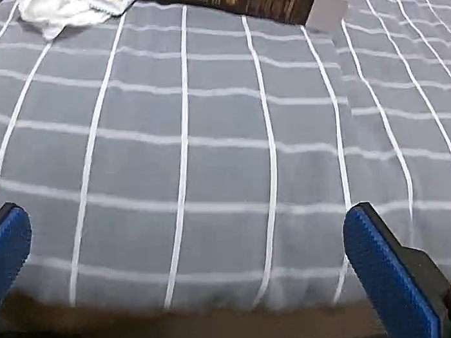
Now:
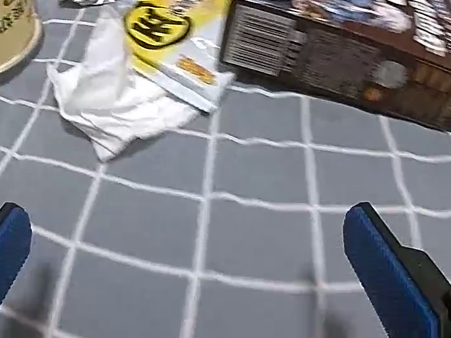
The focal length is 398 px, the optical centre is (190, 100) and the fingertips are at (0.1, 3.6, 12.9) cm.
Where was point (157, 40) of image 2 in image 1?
out of view
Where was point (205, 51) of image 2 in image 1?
out of view
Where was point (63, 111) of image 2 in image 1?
[23, 16]
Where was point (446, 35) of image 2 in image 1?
out of view
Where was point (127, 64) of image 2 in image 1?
out of view
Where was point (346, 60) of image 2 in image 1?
out of view
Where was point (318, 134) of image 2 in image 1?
[192, 23]
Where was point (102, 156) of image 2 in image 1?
[48, 38]
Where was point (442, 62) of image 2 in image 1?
out of view
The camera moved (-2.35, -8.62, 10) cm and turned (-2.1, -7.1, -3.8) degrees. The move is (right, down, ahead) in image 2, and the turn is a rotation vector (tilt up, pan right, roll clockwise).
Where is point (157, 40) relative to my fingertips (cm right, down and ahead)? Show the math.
In image 1: out of view, so can't triangulate
Estimated depth ≈ 22.3 cm
Right of the camera = (x − centre x) × depth ÷ focal length = (157 − 190) × 22.3 ÷ 398 = -1.8 cm
Down from the camera = (y − centre y) × depth ÷ focal length = (40 − 100) × 22.3 ÷ 398 = -3.4 cm
Offset = (right, down, depth) − fingertips = (-1.8, -3.4, 22.3) − (0.1, 3.6, 12.9) = (-1.9, -7.0, 9.4) cm
Would closing now pinch that exact spot? no
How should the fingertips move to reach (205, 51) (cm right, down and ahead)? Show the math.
In image 1: out of view, so can't triangulate
Estimated depth ≈ 22.6 cm
Right of the camera = (x − centre x) × depth ÷ focal length = (205 − 190) × 22.6 ÷ 398 = 0.9 cm
Down from the camera = (y − centre y) × depth ÷ focal length = (51 − 100) × 22.6 ÷ 398 = -2.8 cm
Offset = (right, down, depth) − fingertips = (0.9, -2.8, 22.6) − (0.1, 3.6, 12.9) = (0.8, -6.4, 9.7) cm
Would closing now pinch that exact spot? no
